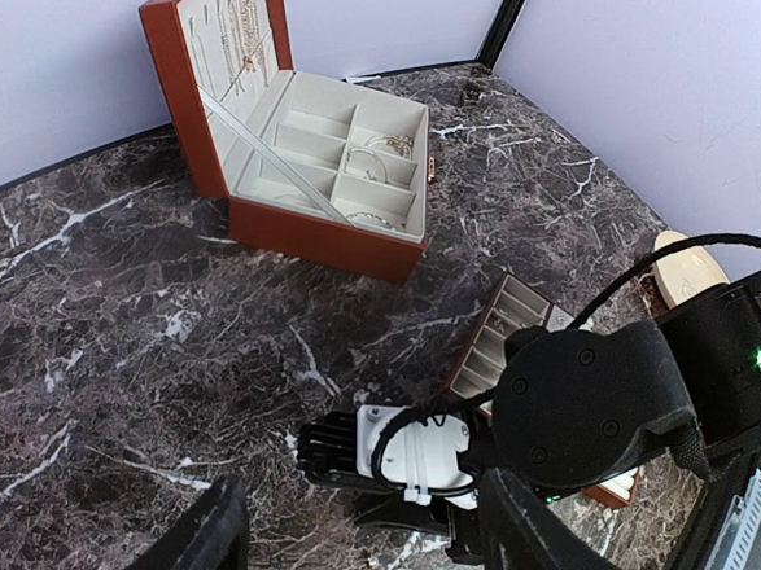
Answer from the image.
Lateral offset direction of the wooden box at 344,175 relative to the TCP: left or right?
Options: right | left
Answer: left
Would the gripper still be short of the wooden box at 344,175 after advancing 20 cm in the direction it points?
Options: No | Yes
Answer: Yes
Give the sideways, vertical and forward/back distances from the fingertips to the jewelry at 355,149. Answer in cm.
Answer: Left by 0.3 cm, up by 0.5 cm, forward by 42.3 cm
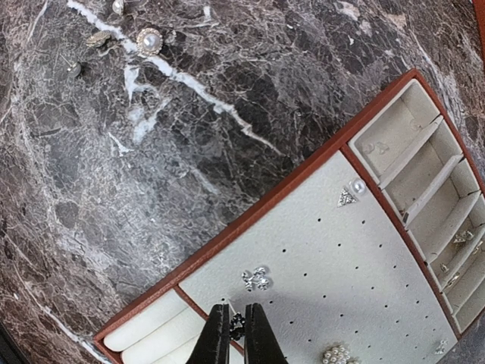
Lateral offset direction of the jewelry tray at 395,291 relative to the TCP: left or right?
Options: right | left
Answer: right
